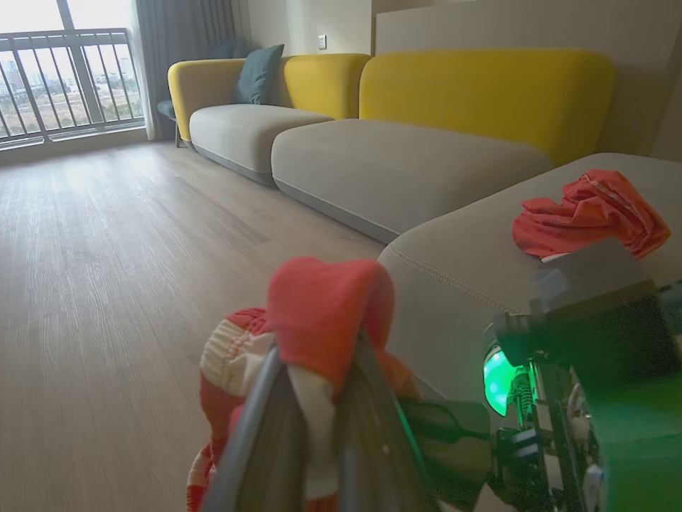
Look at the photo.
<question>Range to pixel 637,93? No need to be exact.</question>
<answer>1.20 m</answer>
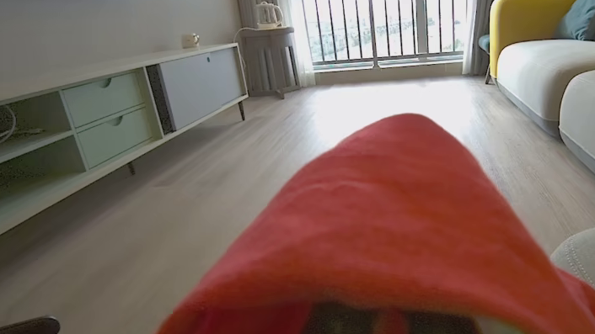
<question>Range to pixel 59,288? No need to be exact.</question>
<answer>1.29 m</answer>
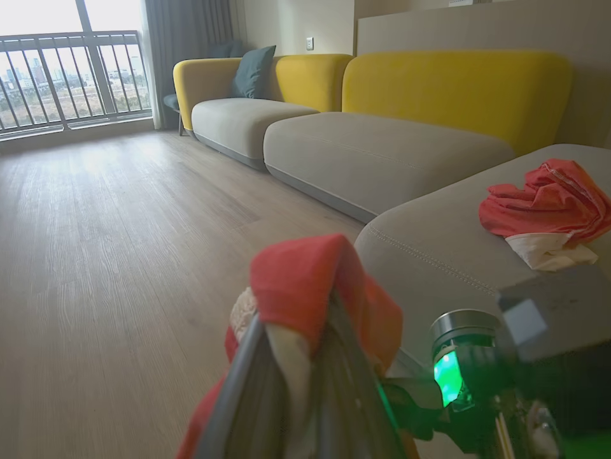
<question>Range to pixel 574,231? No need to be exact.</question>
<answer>0.45 m</answer>
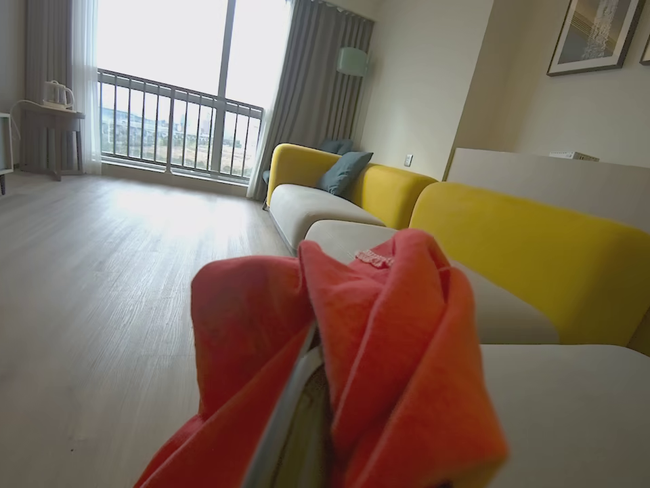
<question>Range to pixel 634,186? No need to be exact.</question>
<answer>1.02 m</answer>
